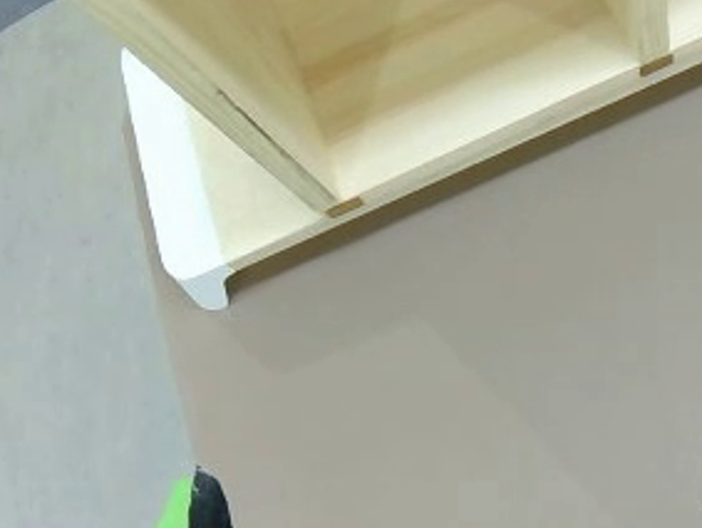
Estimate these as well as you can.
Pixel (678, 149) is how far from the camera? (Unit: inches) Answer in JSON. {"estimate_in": 19.9}
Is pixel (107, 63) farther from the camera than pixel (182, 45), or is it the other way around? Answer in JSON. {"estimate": "pixel (107, 63)"}
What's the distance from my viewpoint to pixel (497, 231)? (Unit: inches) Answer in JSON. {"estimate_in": 20.8}
